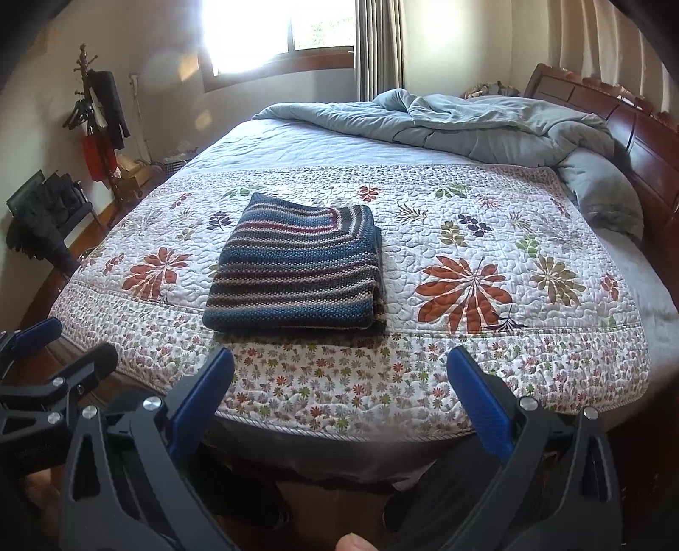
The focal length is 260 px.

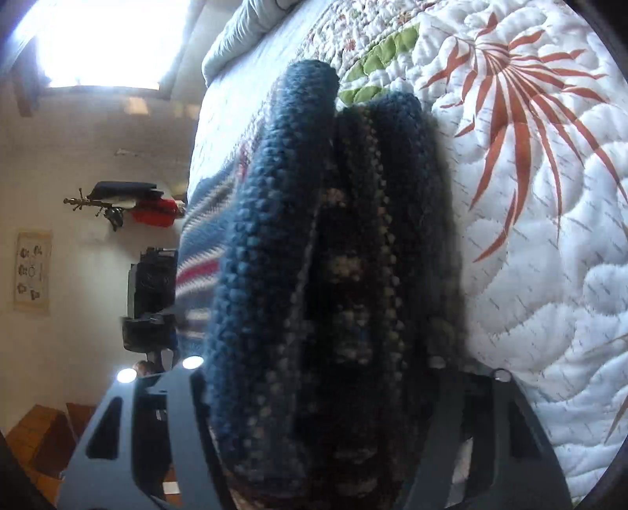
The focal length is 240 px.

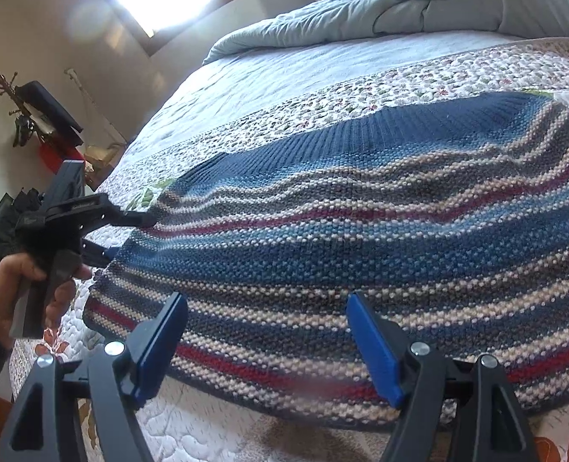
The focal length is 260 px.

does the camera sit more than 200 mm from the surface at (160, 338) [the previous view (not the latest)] Yes
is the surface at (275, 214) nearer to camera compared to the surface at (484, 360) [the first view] No
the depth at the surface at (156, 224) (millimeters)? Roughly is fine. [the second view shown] 2125
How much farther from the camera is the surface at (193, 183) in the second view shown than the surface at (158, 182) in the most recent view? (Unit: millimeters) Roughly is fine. 472
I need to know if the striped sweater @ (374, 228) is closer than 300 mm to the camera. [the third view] Yes
